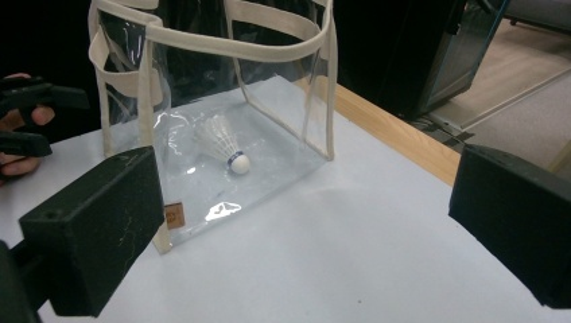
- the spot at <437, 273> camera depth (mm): 288
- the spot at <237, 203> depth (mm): 353
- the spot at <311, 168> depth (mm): 399
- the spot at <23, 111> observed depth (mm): 350
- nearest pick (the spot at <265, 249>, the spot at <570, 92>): spot at <265, 249>
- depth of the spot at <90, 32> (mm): 321
